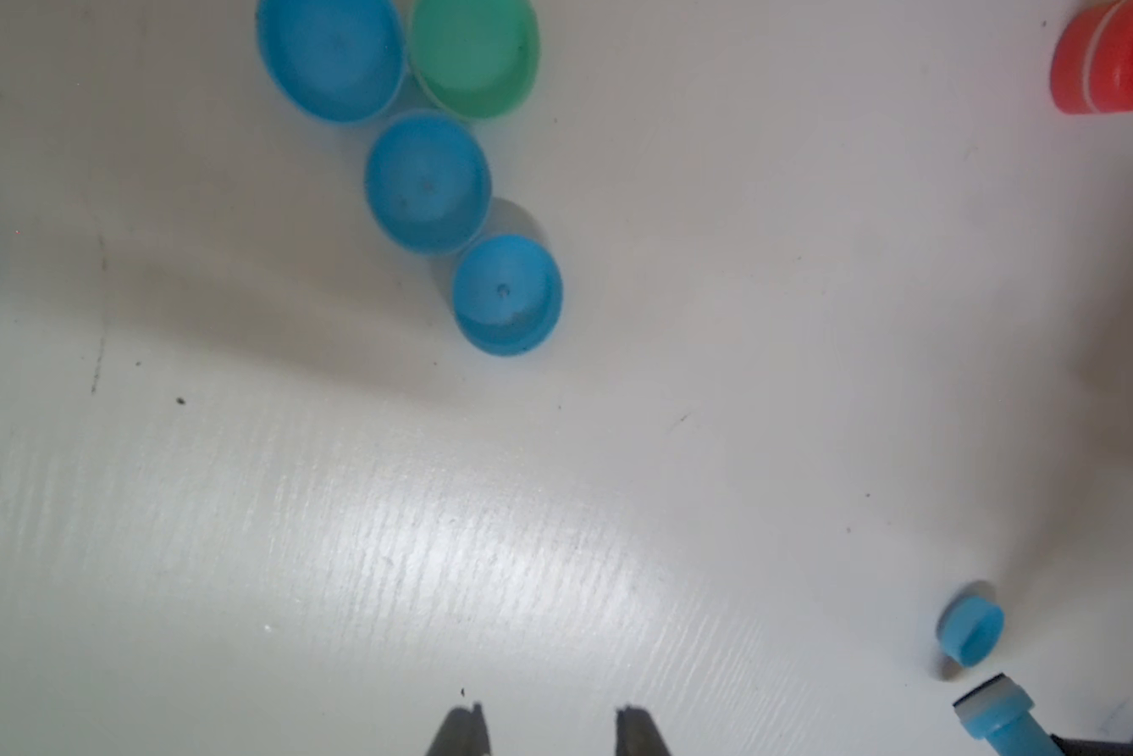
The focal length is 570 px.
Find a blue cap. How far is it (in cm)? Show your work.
Pixel: (328, 18)
Edge pixels: (268, 70), (394, 6)
Apparent size = sqrt((394 - 268)^2 + (70 - 6)^2) = 141 px
Real size: about 2.6 cm
Depth = focal length * real size / apparent size = 570 * 2.6 / 141 = 10.5 cm
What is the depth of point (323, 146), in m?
0.116
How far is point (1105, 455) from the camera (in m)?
0.222
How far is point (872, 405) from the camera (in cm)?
18.0
